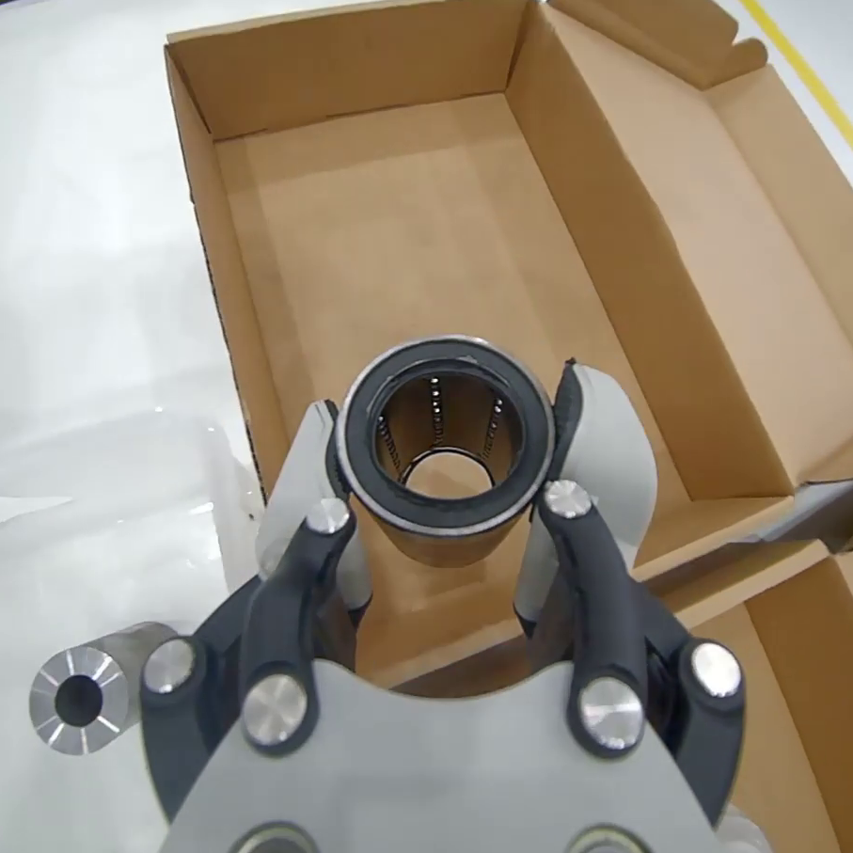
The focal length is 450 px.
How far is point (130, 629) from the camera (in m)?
0.192
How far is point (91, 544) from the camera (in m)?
0.213
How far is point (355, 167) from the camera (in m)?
0.285
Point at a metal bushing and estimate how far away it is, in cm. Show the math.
Pixel: (80, 700)
Edges: (90, 641), (121, 732)
Span in the image = √((121 − 90)² + (732 − 641)²) = 96 px
Actual span ≈ 3.5 cm
Depth = focal length × actual span / span in the image = 450 × 3.5 / 96 = 16.4 cm
